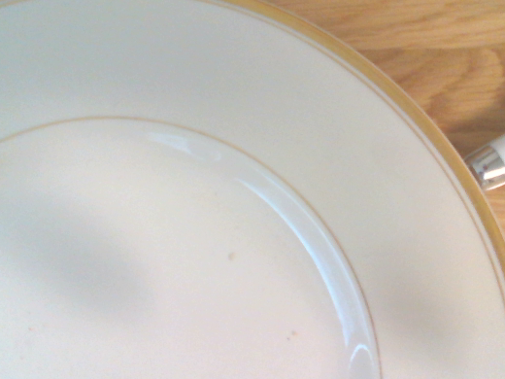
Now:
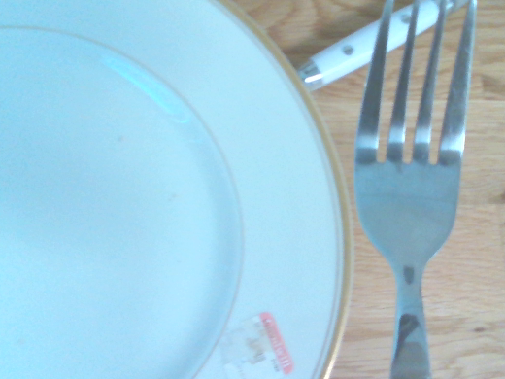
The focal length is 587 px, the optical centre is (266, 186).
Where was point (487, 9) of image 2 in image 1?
out of view
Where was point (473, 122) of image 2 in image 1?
out of view
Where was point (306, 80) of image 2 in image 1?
[484, 176]
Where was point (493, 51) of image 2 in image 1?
out of view
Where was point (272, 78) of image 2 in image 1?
[438, 183]
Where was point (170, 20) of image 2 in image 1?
[303, 104]
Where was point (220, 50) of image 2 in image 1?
[368, 143]
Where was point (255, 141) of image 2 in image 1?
[410, 267]
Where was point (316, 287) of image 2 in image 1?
out of view
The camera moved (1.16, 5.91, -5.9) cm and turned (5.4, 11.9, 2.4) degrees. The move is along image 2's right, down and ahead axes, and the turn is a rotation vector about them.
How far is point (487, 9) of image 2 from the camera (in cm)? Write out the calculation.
Same point in image 1: out of view, so can't triangulate
Estimated depth ≈ 28.9 cm
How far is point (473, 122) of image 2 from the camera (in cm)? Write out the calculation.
Same point in image 1: out of view, so can't triangulate
Estimated depth ≈ 27.9 cm
